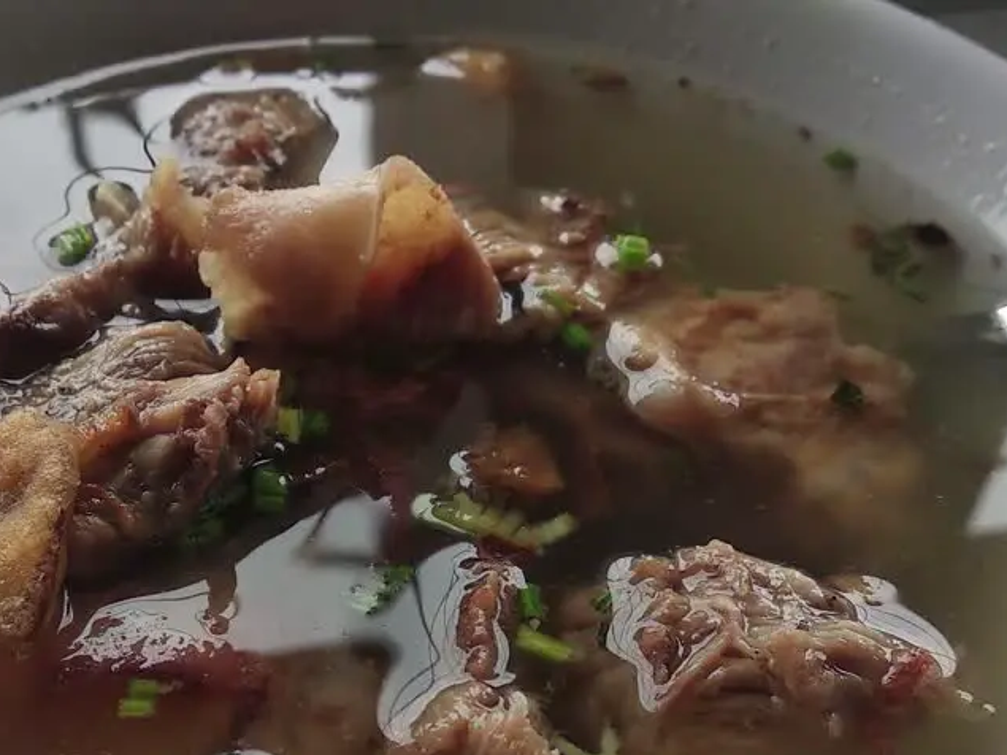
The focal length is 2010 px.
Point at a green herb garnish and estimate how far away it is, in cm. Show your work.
Position in the image: (495, 522)
Edge pixels: (414, 508), (571, 533)
Size in the image = √((571 - 414)² + (533 - 508)²) = 159 px
Real size ≈ 1.8 cm
Depth = focal length × real size / size in the image = 2010 × 1.8 / 159 = 22.8 cm
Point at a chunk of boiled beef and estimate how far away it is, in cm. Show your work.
Position in the image: (738, 670)
Edge pixels: (568, 665), (969, 698)
Size in the image = √((969 - 568)² + (698 - 665)²) = 402 px
Real size ≈ 4.1 cm
Depth = focal length × real size / size in the image = 2010 × 4.1 / 402 = 20.5 cm
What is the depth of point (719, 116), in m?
0.268
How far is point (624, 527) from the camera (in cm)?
22.2
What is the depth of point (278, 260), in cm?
22.3
